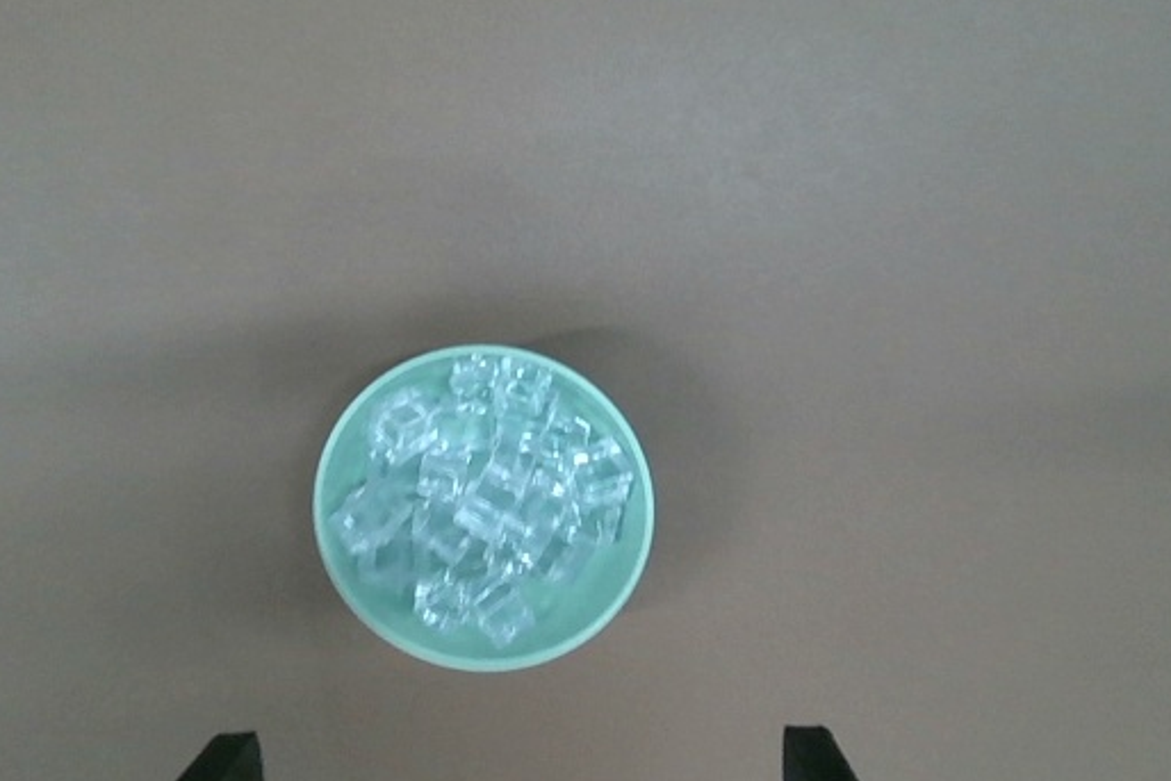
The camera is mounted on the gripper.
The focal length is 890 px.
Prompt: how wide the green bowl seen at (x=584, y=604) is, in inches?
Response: Probably around 5 in.

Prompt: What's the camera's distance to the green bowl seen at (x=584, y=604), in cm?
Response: Roughly 36 cm from the viewpoint.

